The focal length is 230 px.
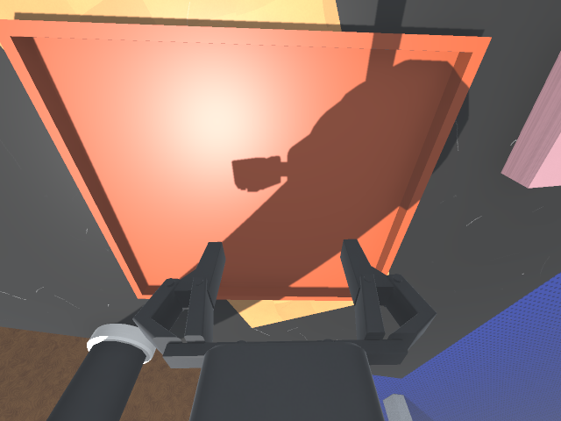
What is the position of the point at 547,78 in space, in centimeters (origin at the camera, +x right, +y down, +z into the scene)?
(18.2, -9.0, 15.9)

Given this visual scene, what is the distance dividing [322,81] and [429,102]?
0.255ft

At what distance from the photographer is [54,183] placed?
0.20m

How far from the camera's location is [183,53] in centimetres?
14.6

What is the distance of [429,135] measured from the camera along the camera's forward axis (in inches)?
6.88

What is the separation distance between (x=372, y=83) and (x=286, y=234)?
0.475 ft

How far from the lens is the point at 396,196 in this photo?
20.9 cm

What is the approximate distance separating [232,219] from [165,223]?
65mm

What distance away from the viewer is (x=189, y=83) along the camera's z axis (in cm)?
15.6

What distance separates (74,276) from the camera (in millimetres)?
272

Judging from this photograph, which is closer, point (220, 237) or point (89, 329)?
point (220, 237)

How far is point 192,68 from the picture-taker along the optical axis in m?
0.15

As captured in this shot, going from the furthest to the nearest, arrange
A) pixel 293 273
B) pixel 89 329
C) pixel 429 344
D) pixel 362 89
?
pixel 429 344 → pixel 89 329 → pixel 293 273 → pixel 362 89

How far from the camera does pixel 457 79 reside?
14.8 centimetres

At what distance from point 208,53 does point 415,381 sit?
2.85 meters

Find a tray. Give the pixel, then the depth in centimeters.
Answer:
(245, 142), 17.9 centimeters

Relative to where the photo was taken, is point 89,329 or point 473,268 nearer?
point 473,268

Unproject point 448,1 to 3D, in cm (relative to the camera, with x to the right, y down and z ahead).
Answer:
(9.8, -12.2, 13.6)
